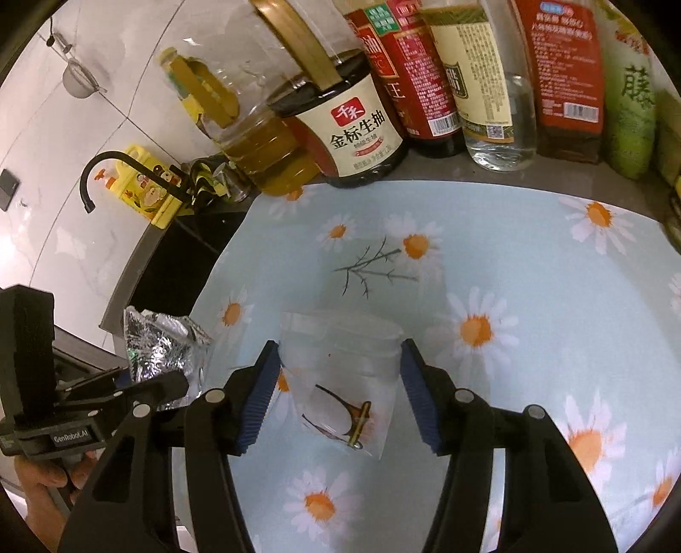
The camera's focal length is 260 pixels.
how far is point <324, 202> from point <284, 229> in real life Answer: Somewhere around 5.2 centimeters.
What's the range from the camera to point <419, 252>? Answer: It's about 17.7 centimeters away.
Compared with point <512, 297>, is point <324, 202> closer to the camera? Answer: No
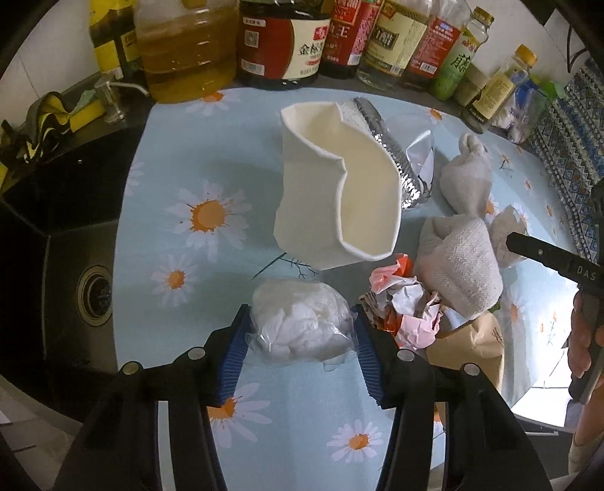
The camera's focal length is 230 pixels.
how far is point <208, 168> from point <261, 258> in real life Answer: Somewhere around 9.1 centimeters.
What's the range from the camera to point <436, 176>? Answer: It's about 21.5 centimeters away.
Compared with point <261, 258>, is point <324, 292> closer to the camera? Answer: Yes
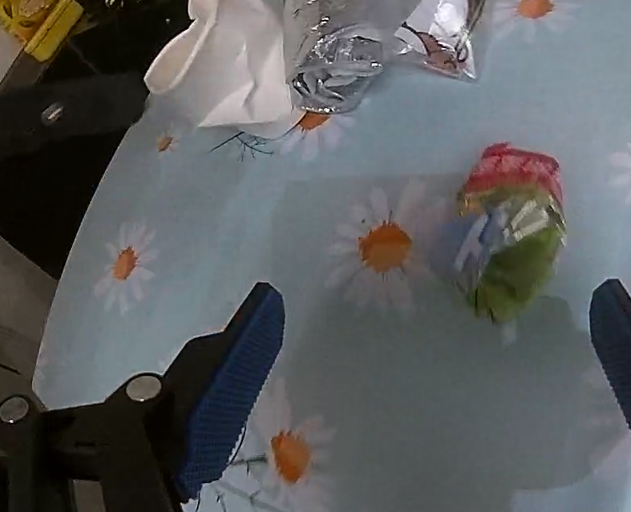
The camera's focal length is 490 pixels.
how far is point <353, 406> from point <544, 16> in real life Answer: Somewhere around 20.8 centimeters.
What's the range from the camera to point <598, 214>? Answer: It's about 16.2 centimeters away.
